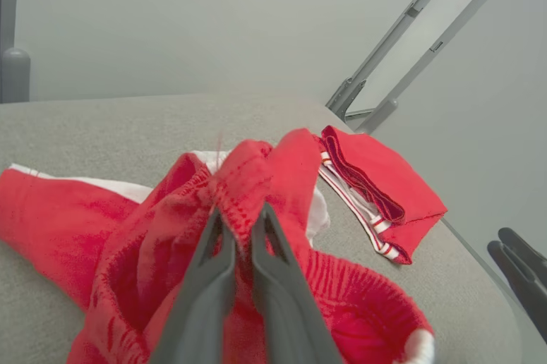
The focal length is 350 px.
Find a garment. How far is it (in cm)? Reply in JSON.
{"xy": [394, 204], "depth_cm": 37.9}
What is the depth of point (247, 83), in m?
0.907
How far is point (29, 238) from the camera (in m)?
0.197
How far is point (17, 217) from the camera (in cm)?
20.1
